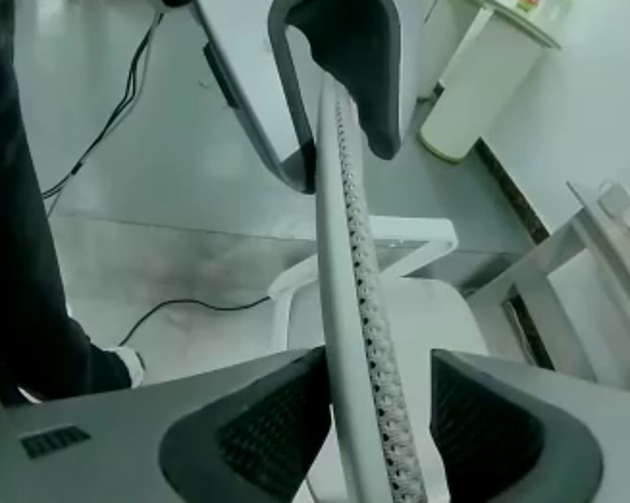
Question: Distance of the surface at (553, 384) from the lens?
[A] 0.12 m [B] 0.06 m [C] 0.26 m [D] 0.03 m
Answer: [B]

Question: Has the surface at (507, 116) got more than 2 m of space between it and the camera?
[A] No [B] Yes
Answer: [A]

Question: What's the camera depth reading for the surface at (131, 249)?
[A] 1.38 m [B] 0.77 m
Answer: [B]

Question: how much farther is the surface at (166, 85) compared to the surface at (128, 342)
[A] 0.23 m [B] 0.12 m
Answer: [A]

Question: Please report the distance between the lens and the surface at (199, 228).
[A] 3.87 m [B] 0.75 m [C] 2.24 m [D] 1.30 m
Answer: [B]

Question: How far is the surface at (149, 251) from me, looking through this camera?
[A] 0.79 m [B] 1.28 m
Answer: [A]

Question: Please compute the straight-line distance between the surface at (128, 342) and the surface at (553, 384).
[A] 0.98 m [B] 0.56 m
Answer: [A]

Question: Measure how far the surface at (149, 251) and the surface at (507, 116) are from each other.
[A] 1.04 m [B] 1.72 m
Answer: [B]

